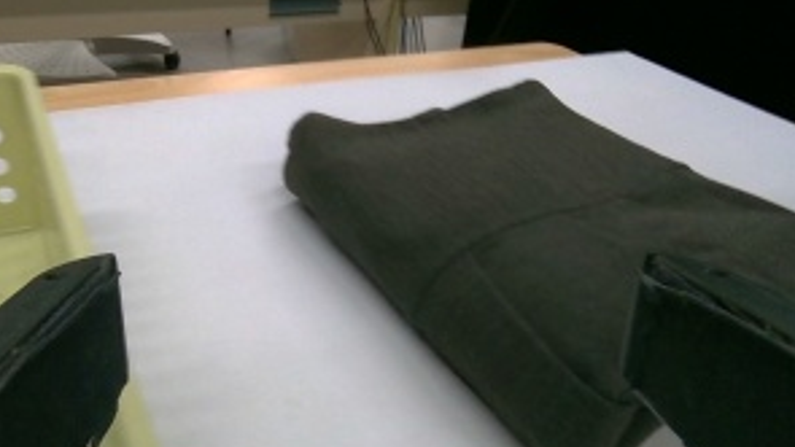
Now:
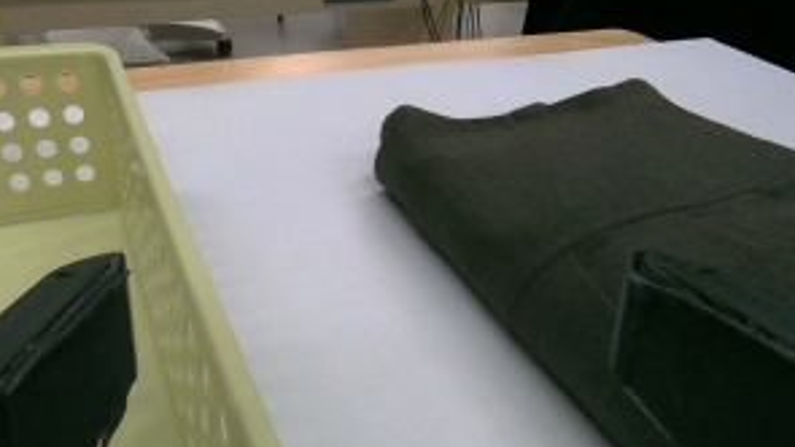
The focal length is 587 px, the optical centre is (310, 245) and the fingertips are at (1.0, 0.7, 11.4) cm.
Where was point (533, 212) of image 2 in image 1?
[434, 215]
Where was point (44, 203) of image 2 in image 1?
out of view
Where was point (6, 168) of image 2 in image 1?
out of view
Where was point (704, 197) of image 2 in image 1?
[585, 201]
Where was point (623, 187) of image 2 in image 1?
[515, 190]
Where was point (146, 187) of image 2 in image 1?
[56, 210]
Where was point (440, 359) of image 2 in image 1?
[354, 367]
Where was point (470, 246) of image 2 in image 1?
[377, 249]
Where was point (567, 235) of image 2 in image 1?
[465, 237]
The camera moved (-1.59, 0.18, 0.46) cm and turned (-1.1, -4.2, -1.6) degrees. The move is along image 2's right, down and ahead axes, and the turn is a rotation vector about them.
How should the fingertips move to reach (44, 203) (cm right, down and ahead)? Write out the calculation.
Match in image 1: out of view, so can't triangulate
Depth ≈ 29.0 cm
Right of the camera = (x − centre x) × depth ÷ focal length = (44 − 310) × 29.0 ÷ 587 = -13.1 cm
Down from the camera = (y − centre y) × depth ÷ focal length = (203 − 245) × 29.0 ÷ 587 = -2.1 cm
Offset = (right, down, depth) − fingertips = (-13.1, -2.1, 29.0) − (1.0, 0.7, 11.4) = (-14.1, -2.8, 17.6) cm
Would closing now pinch that exact spot? no
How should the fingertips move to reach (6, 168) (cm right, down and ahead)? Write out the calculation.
Match in image 1: out of view, so can't triangulate
Depth ≈ 27.3 cm
Right of the camera ≈ -14.3 cm
Down from the camera ≈ -3.6 cm
Offset = (right, down, depth) − fingertips = (-14.3, -3.6, 27.3) − (1.0, 0.7, 11.4) = (-15.3, -4.3, 15.9) cm
Would closing now pinch that exact spot? no
